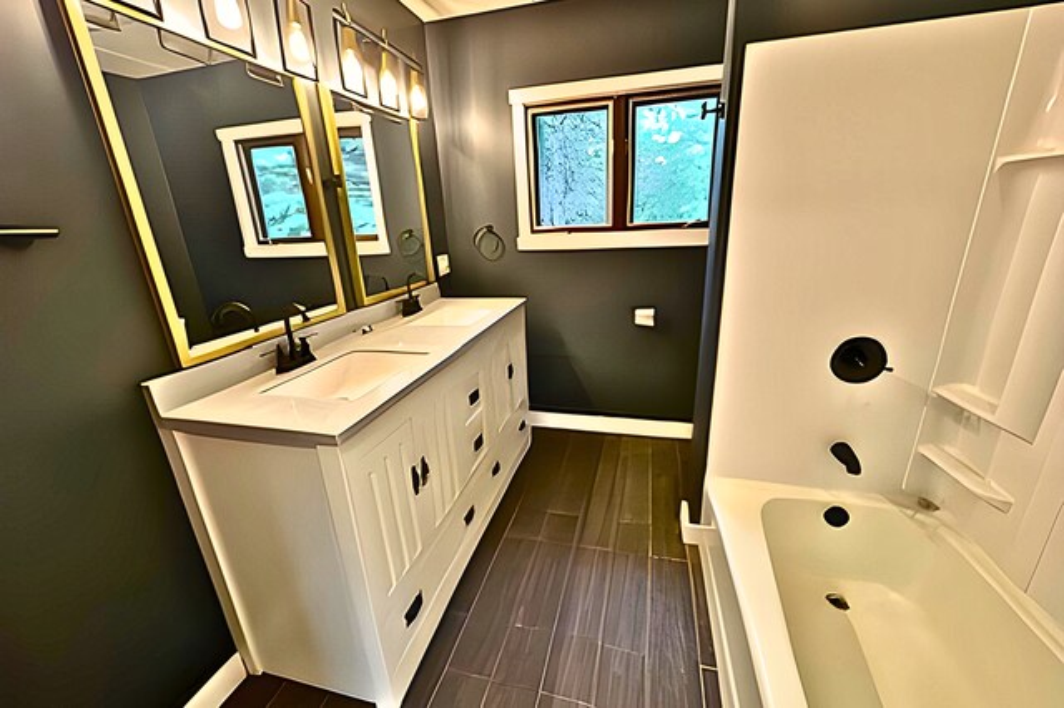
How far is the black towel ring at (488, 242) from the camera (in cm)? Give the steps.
Opposite edges: (477, 228), (500, 258)
True size: about 23.8 cm
Size in the image = sqrt((500 - 477)^2 + (258 - 228)^2) = 38 px
Focal length: about 430 px
Depth = focal length * true size / size in the image = 430 * 23.8 / 38 = 269.3 cm
